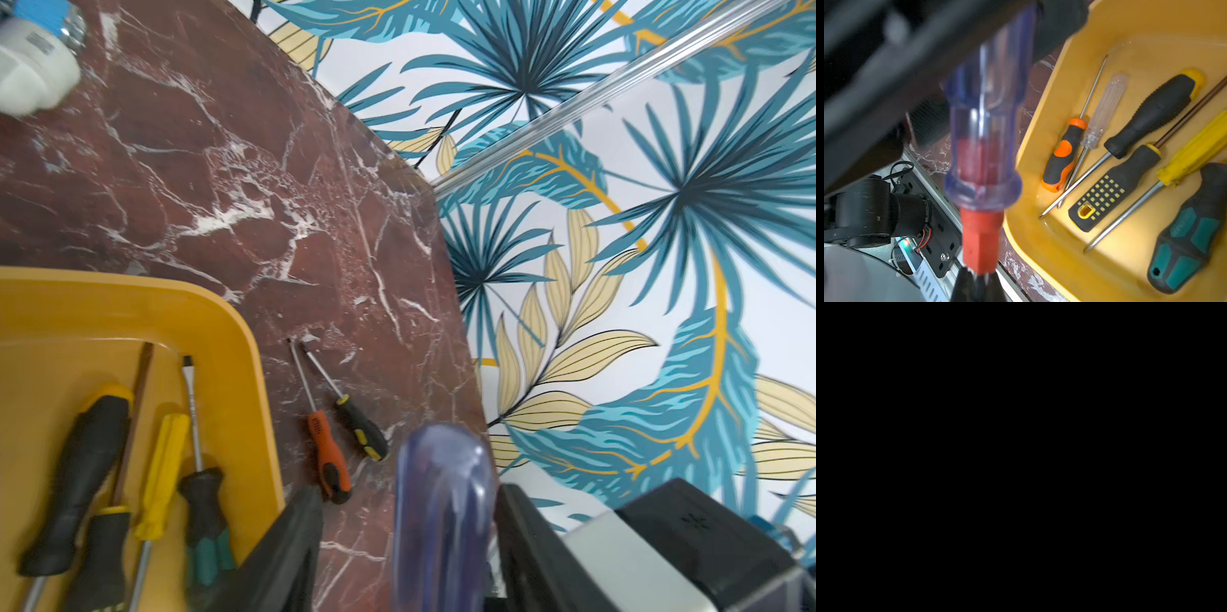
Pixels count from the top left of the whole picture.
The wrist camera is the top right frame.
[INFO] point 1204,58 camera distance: 0.231 meters
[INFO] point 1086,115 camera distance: 0.265 meters
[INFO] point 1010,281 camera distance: 0.275 meters
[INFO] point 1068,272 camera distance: 0.205 meters
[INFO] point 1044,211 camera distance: 0.259 meters
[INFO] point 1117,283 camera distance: 0.217 meters
